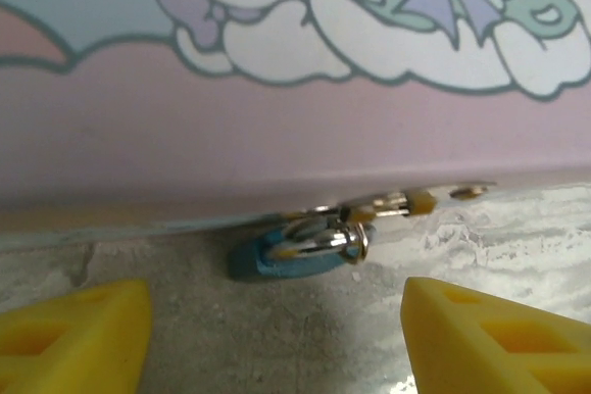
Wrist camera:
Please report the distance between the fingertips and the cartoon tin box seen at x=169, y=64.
7.2cm

